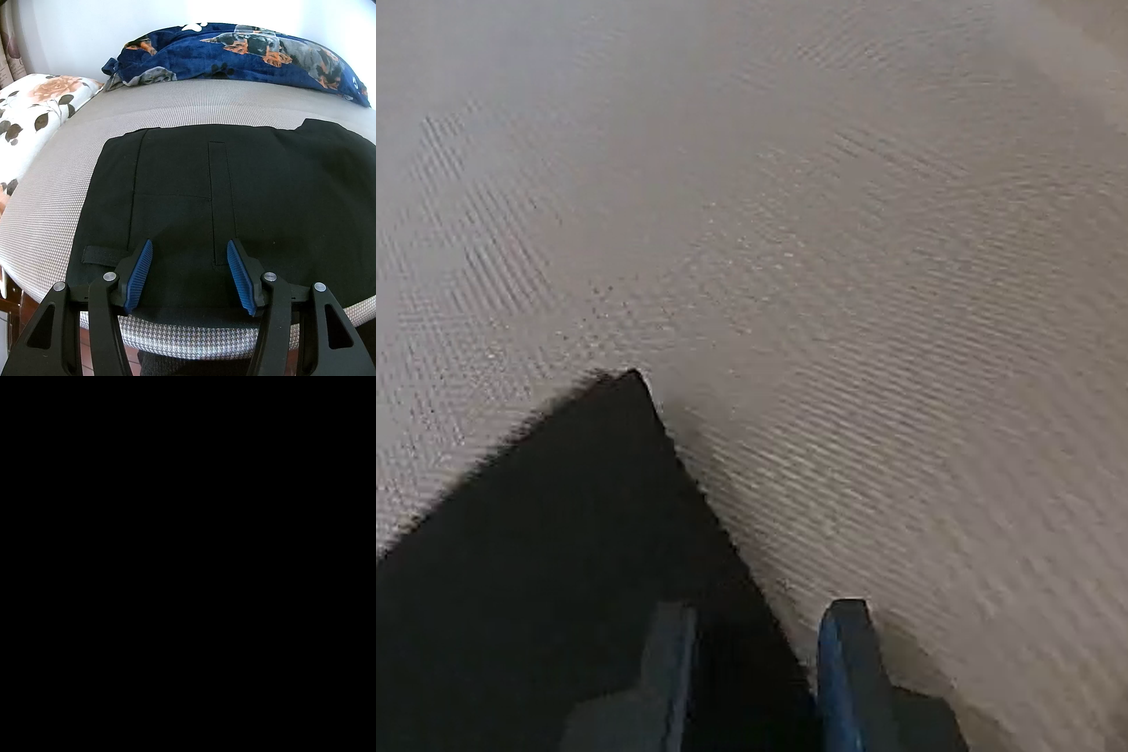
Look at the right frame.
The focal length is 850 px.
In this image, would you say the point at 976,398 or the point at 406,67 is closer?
the point at 976,398

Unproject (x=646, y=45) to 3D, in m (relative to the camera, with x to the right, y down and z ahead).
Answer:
(-0.028, -0.087, 0.212)

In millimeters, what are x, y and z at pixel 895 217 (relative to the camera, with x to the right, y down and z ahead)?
(26, -29, 151)

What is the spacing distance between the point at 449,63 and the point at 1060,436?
0.24 meters

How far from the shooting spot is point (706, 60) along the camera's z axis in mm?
198

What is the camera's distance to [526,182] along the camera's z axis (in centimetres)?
21.1

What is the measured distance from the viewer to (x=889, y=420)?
0.443 ft

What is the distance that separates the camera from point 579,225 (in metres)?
0.19

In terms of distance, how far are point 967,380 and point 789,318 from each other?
3.6 cm

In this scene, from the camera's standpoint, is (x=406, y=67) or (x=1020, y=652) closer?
(x=1020, y=652)

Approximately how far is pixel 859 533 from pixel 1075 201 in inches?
2.62

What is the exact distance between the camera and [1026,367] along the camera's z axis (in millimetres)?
128

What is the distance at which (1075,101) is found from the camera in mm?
144

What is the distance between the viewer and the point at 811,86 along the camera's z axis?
176 mm

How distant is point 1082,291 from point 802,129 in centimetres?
7.1

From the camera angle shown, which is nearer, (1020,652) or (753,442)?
(1020,652)

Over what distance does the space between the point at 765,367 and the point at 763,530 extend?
3.0cm

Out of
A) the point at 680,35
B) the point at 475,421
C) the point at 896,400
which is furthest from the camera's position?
the point at 680,35

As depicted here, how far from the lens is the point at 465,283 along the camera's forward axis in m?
0.21

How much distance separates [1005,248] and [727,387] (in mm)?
55

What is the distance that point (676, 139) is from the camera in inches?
7.46

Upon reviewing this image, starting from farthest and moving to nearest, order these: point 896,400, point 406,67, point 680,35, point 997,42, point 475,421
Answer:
1. point 406,67
2. point 680,35
3. point 475,421
4. point 997,42
5. point 896,400

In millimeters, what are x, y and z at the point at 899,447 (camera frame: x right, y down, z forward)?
(23, 11, 132)
